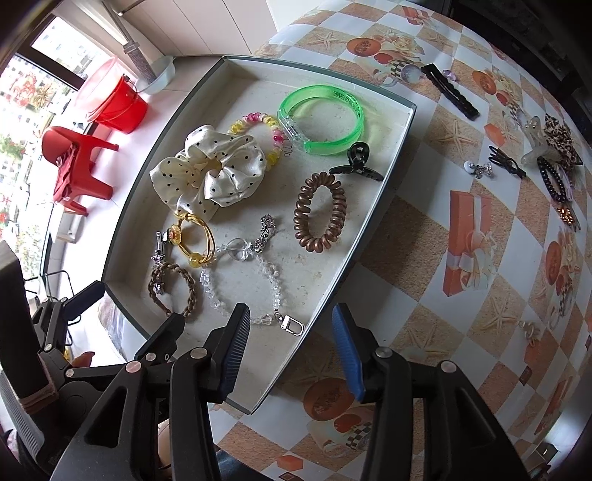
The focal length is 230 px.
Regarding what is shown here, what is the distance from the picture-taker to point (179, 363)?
68mm

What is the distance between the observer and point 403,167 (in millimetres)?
172

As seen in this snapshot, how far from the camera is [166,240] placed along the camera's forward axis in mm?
199

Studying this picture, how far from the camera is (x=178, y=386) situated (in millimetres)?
57

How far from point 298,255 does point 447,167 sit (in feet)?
0.530

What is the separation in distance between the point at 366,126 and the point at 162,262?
0.232 m

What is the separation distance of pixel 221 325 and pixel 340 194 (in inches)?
5.88

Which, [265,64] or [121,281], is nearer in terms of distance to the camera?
[265,64]

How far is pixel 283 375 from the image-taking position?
0.181 metres

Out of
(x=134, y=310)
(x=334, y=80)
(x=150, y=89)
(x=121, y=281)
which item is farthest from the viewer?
(x=150, y=89)

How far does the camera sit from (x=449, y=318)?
154mm

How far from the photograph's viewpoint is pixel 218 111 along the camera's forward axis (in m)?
0.204

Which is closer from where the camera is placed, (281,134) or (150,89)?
(281,134)

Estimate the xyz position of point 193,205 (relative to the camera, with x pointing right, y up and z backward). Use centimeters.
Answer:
(-7.9, 3.8, -17.1)

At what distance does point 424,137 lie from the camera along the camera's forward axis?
168mm

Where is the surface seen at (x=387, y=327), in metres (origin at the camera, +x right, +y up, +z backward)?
(0.079, -0.061, -0.166)

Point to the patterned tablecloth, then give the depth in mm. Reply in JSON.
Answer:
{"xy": [426, 259], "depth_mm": 163}

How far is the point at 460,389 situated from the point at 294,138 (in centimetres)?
19.2
